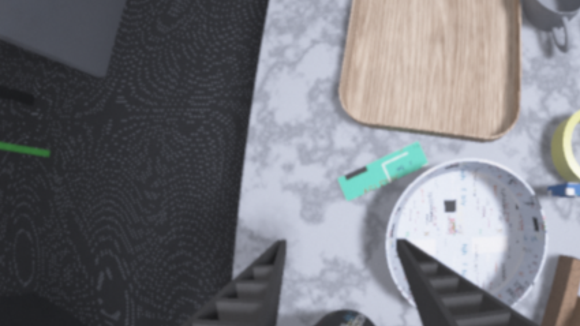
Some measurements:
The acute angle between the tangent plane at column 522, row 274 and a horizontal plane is 87 degrees.
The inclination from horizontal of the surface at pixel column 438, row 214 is 0 degrees.
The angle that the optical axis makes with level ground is 68 degrees.
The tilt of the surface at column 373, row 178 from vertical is 90 degrees.
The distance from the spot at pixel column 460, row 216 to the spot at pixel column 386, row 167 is 12 centimeters.
